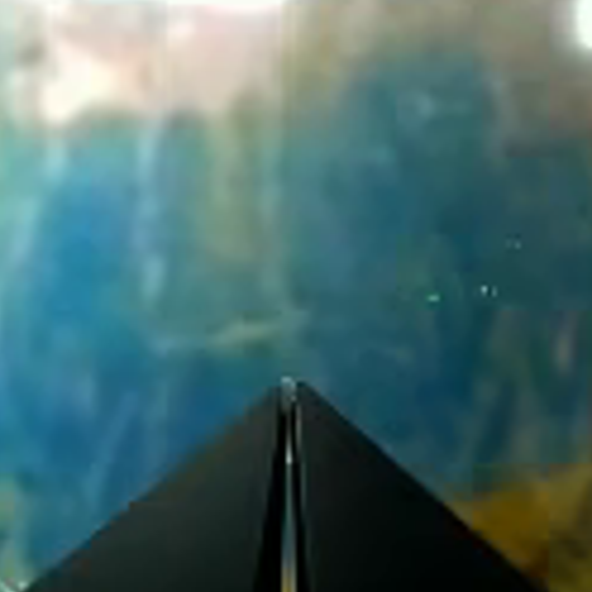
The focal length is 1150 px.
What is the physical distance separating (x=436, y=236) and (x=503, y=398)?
0.063m

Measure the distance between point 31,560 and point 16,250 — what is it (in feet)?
0.258

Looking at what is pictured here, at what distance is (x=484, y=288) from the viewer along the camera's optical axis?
1.199 ft

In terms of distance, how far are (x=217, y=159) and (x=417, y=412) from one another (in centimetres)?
10.8

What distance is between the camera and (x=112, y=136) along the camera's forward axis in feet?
0.938

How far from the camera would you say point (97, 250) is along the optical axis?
0.288 meters

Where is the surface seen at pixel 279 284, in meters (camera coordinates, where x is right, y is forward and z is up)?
(-0.005, 0.320, 0.003)

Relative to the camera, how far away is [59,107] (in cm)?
27.7

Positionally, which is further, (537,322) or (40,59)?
(537,322)

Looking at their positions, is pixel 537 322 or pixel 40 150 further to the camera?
pixel 537 322

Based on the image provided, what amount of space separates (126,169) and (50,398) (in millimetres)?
61

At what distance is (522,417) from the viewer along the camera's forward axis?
38.3 centimetres

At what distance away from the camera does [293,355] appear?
1.070 feet

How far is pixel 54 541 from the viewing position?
29.3 cm

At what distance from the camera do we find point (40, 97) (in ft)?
0.901

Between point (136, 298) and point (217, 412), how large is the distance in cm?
4.1

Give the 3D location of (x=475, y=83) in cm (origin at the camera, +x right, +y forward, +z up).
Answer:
(5.5, 34.9, 6.5)

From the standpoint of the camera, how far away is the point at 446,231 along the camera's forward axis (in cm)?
35.2

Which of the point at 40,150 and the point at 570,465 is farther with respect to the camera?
the point at 570,465

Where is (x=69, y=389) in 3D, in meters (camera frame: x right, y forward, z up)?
(-0.057, 0.289, -0.023)

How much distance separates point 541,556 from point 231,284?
16.2 centimetres
